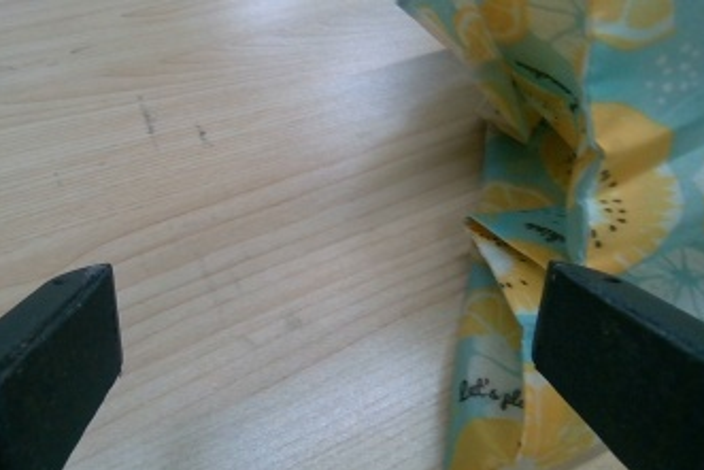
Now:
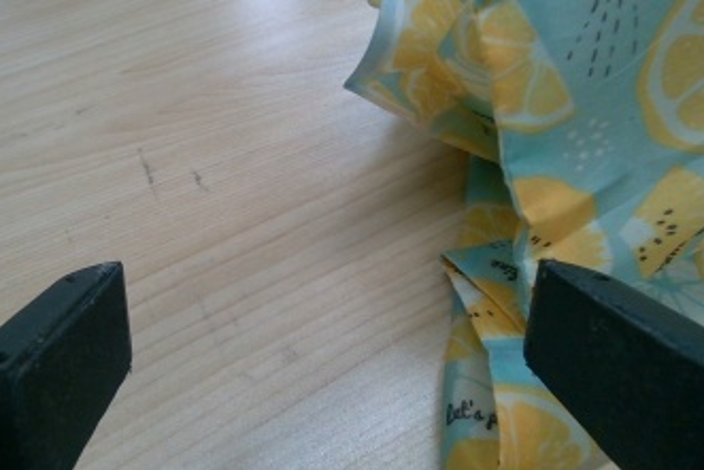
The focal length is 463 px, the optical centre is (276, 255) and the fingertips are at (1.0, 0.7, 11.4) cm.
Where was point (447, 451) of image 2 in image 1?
[457, 429]
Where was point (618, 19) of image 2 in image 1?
out of view
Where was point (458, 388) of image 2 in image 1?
[474, 364]
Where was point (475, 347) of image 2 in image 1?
[495, 325]
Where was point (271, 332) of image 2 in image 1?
[274, 297]
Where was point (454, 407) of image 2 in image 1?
[469, 384]
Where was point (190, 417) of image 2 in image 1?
[184, 378]
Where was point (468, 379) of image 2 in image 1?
[485, 357]
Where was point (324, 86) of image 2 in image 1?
[339, 54]
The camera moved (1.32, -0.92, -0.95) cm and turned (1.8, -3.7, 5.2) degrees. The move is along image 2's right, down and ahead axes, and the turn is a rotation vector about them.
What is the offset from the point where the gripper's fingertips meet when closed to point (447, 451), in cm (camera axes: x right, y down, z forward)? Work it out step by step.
Same point in image 1: (457, 429)
Lens distortion: small
Without the rotation = (457, 429) rotated by (-1.8, 3.7, -5.2) degrees = (511, 432)
Parallax in x = 511 - 447 = 64 px
Pixels from centre = 511 - 276 = 235 px
Depth = (focal length * move right - pixels from centre * move ahead) / parallax = (463 * 1.32 - 235 * (-0.95)) / 64 = (611.16 - (-223.25)) / 64 = 834.41 / 64 = 13.0 cm
Right of the camera = (x - centre x) * depth / focal length = (447 - 276) * 13.0 / 463 = 4.8 cm
Down from the camera = (y - centre y) * depth / focal length = (451 - 255) * 13.0 / 463 = 5.5 cm
Offset = (right, down, depth) - fingertips = (4.8, 5.5, 13.0) - (1.0, 0.7, 11.4) = (3.8, 4.8, 1.6) cm
Between the fingers? no
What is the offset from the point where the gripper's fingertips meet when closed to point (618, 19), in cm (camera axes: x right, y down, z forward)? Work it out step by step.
Same point in image 1: out of view, so can't triangulate
Estimated depth: about 12.7 cm
Right of the camera: about 9.5 cm
Down from the camera: about -6.6 cm
Offset = (right, down, depth) - fingertips = (9.5, -6.6, 12.7) - (1.0, 0.7, 11.4) = (8.5, -7.3, 1.3) cm
Between the fingers? no
